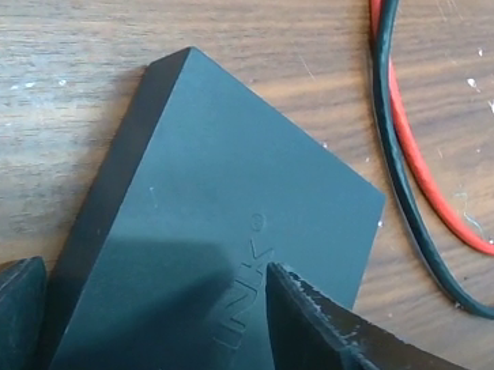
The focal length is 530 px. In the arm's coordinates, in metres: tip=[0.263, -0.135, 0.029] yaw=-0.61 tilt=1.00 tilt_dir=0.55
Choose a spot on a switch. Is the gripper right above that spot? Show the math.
Switch: at (203, 210)
Spot straight below the gripper: (155, 274)
Offset right in the picture ≈ 0.012 m
Offset up in the picture ≈ 0.018 m
Picture right, in the arm's axes = (cos(yaw), sin(yaw)) = (cos(-0.61), sin(-0.61)) = (0.820, -0.573)
Picture up, in the arm's axes = (-sin(yaw), cos(yaw)) = (0.573, 0.820)
Move = offset right · picture right + offset up · picture up = 0.012 · (0.820, -0.573) + 0.018 · (0.573, 0.820) = (0.020, 0.008) m
Target = tip + move = (0.263, -0.135) + (0.020, 0.008) = (0.283, -0.127) m
Distance to move = √(0.020² + 0.008²) = 0.022 m
Lined up (within 0.02 m)? 0.022 ≥ 0.02, so no
